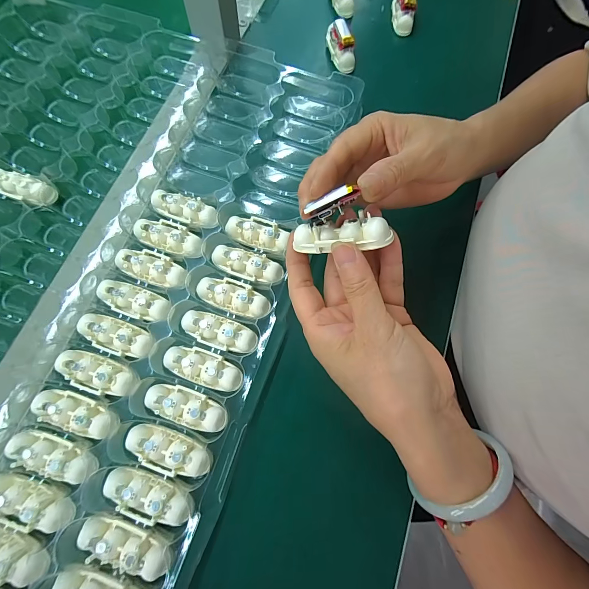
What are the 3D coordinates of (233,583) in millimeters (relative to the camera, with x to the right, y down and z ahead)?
(-42, 201, 215)

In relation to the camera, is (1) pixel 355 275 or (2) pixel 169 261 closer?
(1) pixel 355 275

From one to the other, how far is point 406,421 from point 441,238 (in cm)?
19.8

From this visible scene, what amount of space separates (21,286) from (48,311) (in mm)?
43

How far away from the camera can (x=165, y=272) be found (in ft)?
0.852

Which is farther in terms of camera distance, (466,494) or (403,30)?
(403,30)

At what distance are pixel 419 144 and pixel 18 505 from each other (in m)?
0.355

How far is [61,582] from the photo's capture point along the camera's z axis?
199 mm

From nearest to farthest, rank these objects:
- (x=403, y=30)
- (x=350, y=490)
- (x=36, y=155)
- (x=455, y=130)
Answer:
(x=455, y=130), (x=350, y=490), (x=36, y=155), (x=403, y=30)

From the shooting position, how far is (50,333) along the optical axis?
246 mm

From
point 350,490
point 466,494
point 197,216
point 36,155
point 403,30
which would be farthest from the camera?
point 403,30

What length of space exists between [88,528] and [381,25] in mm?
569

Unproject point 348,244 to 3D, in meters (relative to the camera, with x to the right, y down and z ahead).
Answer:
(0.032, -0.030, 0.181)

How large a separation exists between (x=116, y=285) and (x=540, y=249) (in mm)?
303

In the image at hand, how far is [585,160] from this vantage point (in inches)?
6.83

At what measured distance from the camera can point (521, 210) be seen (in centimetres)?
20.0

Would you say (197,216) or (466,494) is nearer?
(466,494)

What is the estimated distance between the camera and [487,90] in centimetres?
41.0

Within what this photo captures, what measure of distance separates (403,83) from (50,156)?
43.0 centimetres

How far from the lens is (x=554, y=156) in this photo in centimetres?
19.6

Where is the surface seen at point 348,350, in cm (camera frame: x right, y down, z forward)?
(3.1, 3.2, 17.7)

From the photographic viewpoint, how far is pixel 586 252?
15.9 centimetres

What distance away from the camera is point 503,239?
209 millimetres
